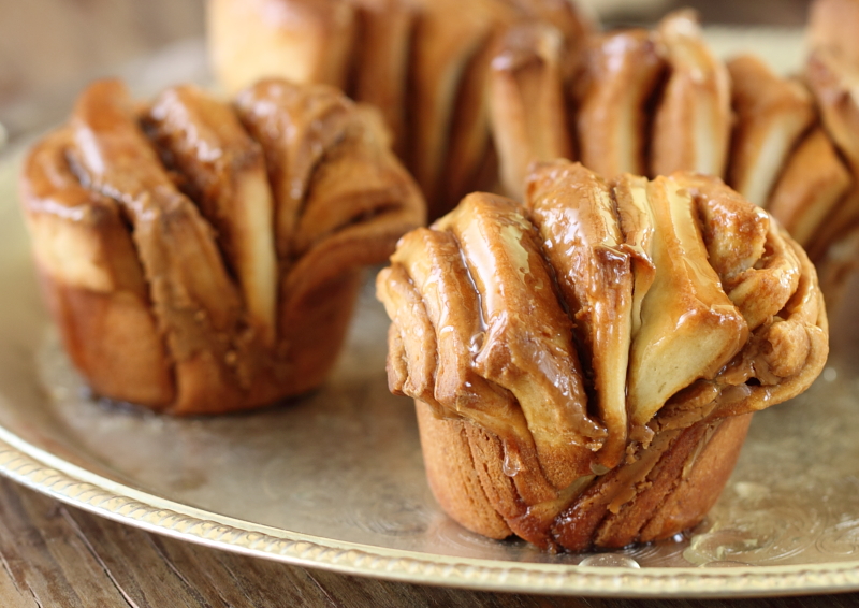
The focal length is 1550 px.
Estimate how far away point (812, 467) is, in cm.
36.2
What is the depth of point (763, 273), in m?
0.30
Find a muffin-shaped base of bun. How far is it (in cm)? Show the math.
Pixel: (595, 496)
Endpoints: (431, 483), (724, 483)
Apparent size = 724 - 431 = 293 px
Physical size ≈ 6.0 cm
Depth = focal length · physical size / apparent size = 1550 · 6.0 / 293 = 31.7 cm
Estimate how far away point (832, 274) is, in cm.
41.1
